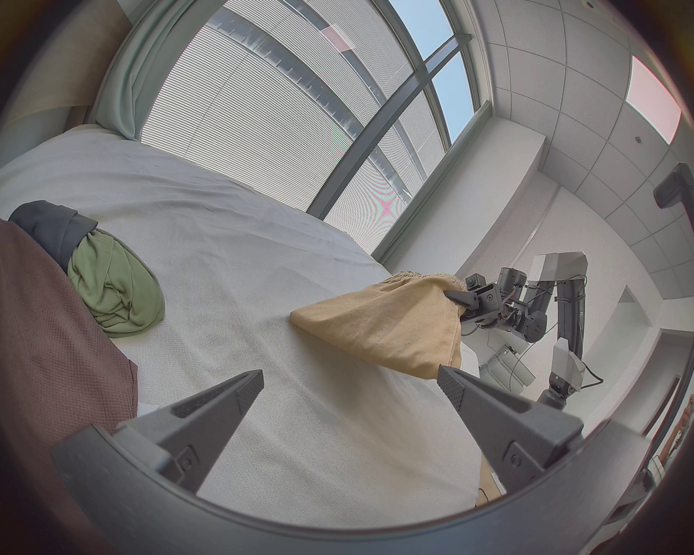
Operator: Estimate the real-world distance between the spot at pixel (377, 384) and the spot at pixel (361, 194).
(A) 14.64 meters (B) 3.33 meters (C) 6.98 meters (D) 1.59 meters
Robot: (D) 1.59 meters
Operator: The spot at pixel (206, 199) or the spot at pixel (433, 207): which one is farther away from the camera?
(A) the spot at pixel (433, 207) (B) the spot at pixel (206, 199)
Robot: (A) the spot at pixel (433, 207)
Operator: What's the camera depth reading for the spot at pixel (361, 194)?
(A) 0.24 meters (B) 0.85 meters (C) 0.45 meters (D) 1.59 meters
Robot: (D) 1.59 meters
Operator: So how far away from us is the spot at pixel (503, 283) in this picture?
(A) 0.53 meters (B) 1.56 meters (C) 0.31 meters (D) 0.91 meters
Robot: (C) 0.31 meters
